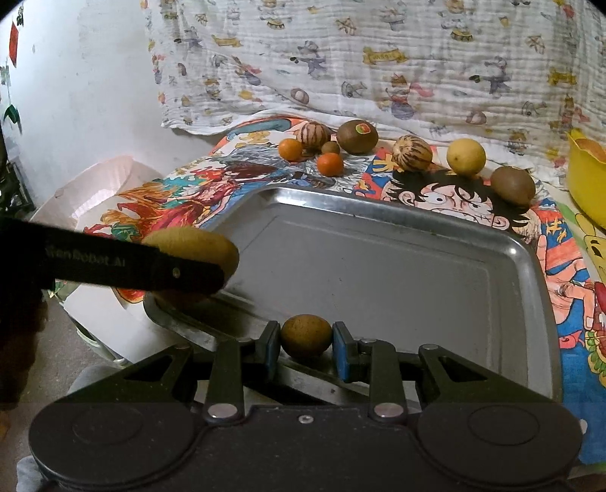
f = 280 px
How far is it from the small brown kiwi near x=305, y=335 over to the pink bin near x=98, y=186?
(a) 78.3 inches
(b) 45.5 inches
(b) 45.5 inches
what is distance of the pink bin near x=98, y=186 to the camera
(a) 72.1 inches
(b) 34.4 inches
(b) 34.4 inches
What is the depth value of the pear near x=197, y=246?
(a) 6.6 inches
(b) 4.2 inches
(a) 6.6 inches
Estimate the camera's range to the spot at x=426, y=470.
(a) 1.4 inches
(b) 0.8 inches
(a) 1.4 inches
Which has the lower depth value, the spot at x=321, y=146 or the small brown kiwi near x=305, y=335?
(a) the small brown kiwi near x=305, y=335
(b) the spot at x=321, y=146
(a) the small brown kiwi near x=305, y=335
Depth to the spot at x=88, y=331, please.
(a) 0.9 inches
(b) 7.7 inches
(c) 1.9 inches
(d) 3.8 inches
(b) 7.7 inches
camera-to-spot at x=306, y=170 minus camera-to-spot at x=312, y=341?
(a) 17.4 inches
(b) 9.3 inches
(b) 9.3 inches
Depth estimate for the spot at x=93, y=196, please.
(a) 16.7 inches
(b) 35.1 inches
(b) 35.1 inches
